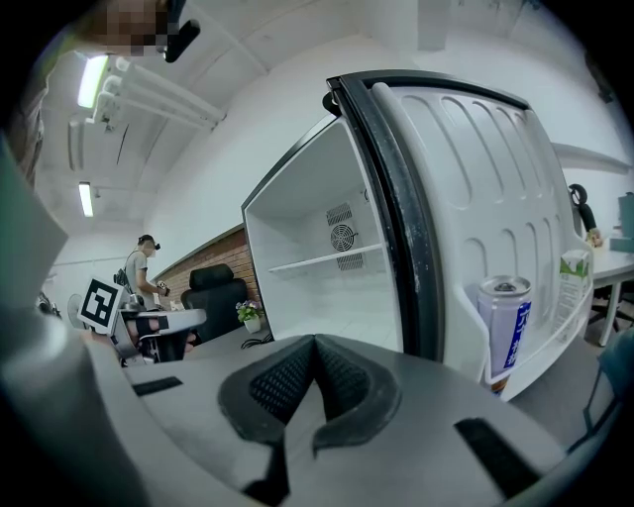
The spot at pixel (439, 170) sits 10.8 cm from the camera.
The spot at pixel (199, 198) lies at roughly 134.5 cm from the camera.
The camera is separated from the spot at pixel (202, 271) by 98.3 cm.
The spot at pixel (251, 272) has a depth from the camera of 126.0 cm.
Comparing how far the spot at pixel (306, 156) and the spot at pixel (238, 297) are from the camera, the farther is the spot at pixel (238, 297).
